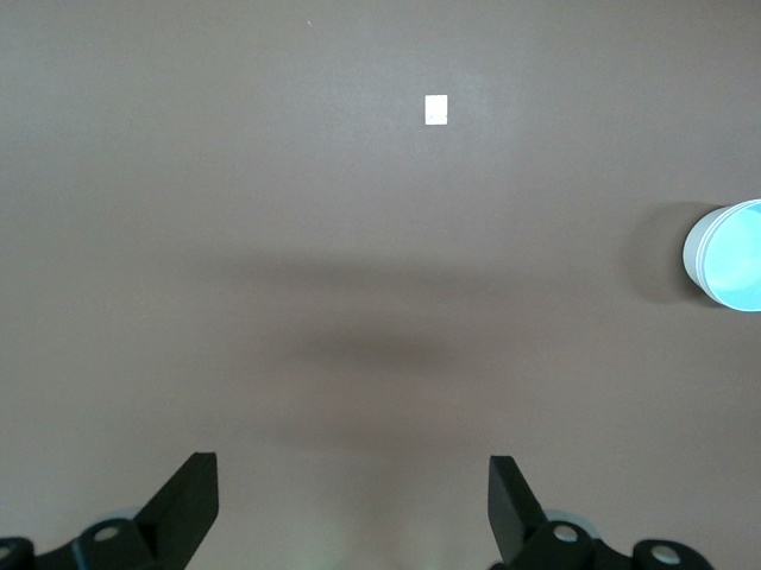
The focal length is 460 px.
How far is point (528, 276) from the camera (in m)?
0.541
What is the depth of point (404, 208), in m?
0.522
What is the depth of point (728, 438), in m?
0.593
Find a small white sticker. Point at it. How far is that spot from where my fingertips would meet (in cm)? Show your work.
Where the fingertips would meet: at (355, 464), depth: about 16.4 cm
Small white sticker: at (436, 106), depth: about 49.2 cm
Ahead = object depth - fingertip depth = 49.2 - 16.4 = 32.8 cm
Right of the fingertips: about 6.7 cm
Down from the fingertips: about -26.0 cm
Straight-line distance = sqrt(ahead^2 + right^2 + down^2) = sqrt(32.8^2 + 6.7^2 + (-26.0)^2) = 42.4 cm
